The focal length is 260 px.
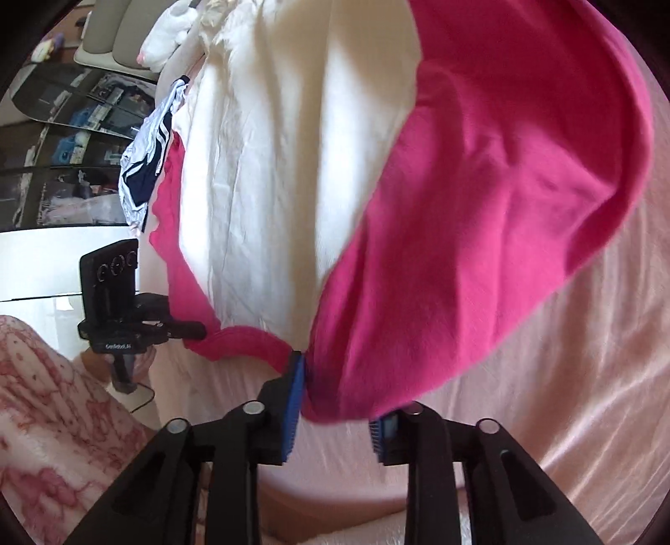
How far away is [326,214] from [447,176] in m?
0.054

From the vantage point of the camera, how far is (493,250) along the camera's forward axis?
7.3 centimetres

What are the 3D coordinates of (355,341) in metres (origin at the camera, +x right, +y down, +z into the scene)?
(0.008, 0.020, 0.098)

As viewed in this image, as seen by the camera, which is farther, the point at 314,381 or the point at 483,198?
the point at 314,381

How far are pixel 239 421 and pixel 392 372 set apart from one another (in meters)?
0.054

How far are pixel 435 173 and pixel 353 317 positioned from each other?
0.214 ft

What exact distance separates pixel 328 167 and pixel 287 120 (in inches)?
2.24

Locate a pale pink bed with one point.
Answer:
(565, 398)

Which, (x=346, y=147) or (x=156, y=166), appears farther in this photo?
(x=156, y=166)

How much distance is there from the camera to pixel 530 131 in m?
0.061

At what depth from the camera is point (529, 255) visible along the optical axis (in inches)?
2.84

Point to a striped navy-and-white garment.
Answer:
[145,168]

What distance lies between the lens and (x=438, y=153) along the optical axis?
85mm

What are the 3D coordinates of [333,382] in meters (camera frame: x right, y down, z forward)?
(0.000, 0.039, 0.106)

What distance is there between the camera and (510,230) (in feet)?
0.237

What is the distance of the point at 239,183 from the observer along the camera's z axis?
16.5 centimetres

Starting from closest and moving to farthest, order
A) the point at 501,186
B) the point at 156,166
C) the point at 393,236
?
1. the point at 501,186
2. the point at 393,236
3. the point at 156,166

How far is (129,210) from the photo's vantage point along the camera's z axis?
53.6 centimetres

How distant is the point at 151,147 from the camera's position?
447mm
